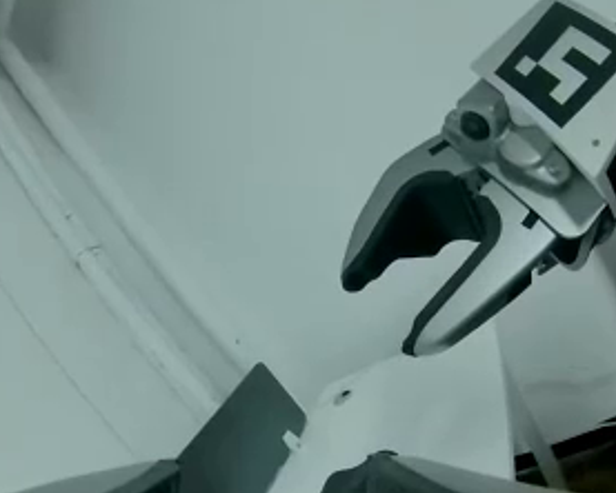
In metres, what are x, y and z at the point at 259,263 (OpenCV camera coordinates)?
(-0.154, 0.052, 1.052)

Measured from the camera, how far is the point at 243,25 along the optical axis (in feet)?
2.94

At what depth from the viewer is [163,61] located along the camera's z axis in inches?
39.02

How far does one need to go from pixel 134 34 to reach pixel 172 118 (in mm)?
351

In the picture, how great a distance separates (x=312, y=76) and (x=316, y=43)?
0.09m

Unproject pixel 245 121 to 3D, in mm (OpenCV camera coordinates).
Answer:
(-179, -377, 972)

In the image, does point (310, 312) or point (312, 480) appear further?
point (310, 312)

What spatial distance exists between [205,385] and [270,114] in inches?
32.11

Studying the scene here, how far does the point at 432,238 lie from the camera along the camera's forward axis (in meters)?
0.23

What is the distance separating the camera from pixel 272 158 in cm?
97.3

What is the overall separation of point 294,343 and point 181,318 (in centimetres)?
38.9

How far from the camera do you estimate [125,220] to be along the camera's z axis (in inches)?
43.13

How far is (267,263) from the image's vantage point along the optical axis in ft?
3.43

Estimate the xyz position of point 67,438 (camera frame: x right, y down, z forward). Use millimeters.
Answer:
(-587, 460, 615)

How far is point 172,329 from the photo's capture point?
3.258 ft

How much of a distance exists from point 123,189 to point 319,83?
30.65 inches

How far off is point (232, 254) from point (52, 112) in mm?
952

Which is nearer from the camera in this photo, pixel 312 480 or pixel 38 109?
pixel 312 480

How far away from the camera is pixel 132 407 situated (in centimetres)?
78.1

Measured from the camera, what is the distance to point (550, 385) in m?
0.88

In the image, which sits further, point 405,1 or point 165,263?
point 165,263
